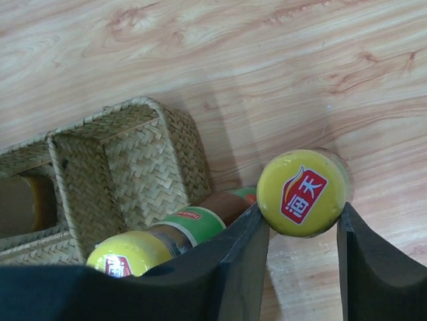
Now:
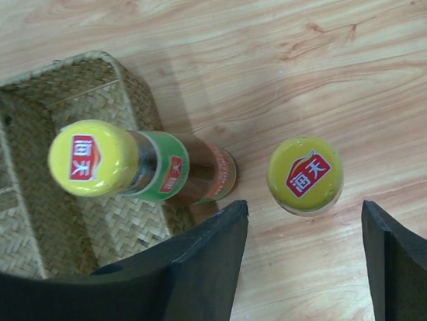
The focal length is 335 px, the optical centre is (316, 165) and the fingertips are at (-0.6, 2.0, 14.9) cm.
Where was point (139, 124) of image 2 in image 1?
[181, 164]
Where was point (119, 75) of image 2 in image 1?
[163, 120]
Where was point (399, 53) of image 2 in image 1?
out of view
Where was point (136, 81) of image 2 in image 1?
[180, 122]
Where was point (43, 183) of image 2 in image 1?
[96, 223]
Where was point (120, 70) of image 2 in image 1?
[165, 115]
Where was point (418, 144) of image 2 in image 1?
out of view
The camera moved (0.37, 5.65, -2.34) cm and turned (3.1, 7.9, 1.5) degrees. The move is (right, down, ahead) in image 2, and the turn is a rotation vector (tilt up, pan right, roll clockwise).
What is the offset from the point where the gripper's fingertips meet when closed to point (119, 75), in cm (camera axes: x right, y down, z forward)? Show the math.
In image 1: (163, 120)
Lens distortion: small
With the camera's turn undone = (163, 120) rotated by (-3.1, -7.9, -1.5) degrees = (103, 141)
Shift in y = 141 - 75 = 66 px
Pixels from centre = 141 - 165 = -24 px
Depth = (focal length * move down - pixels from centre * move ahead) / shift = (335 * 5.65 - (-24) * (-2.34)) / 66 = (1892.75 - 56.16) / 66 = 1836.59 / 66 = 27.8 cm
Right of the camera ~ -16.6 cm
Down from the camera ~ -7.5 cm
Offset = (right, down, depth) - fingertips = (-16.6, -7.5, 27.8) - (-0.6, 2.0, 14.9) = (-16.0, -9.5, 12.9) cm
Between the fingers? no
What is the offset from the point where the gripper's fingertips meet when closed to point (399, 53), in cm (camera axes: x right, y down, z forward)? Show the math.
In image 1: out of view, so can't triangulate
Depth by eye ~ 34.0 cm
Right of the camera = (x - centre x) * depth / focal length = (399 - 316) * 34.0 / 335 = 8.4 cm
Down from the camera = (y - centre y) * depth / focal length = (53 - 165) * 34.0 / 335 = -11.4 cm
Offset = (right, down, depth) - fingertips = (8.4, -11.4, 34.0) - (-0.6, 2.0, 14.9) = (9.0, -13.4, 19.1) cm
Between the fingers? no
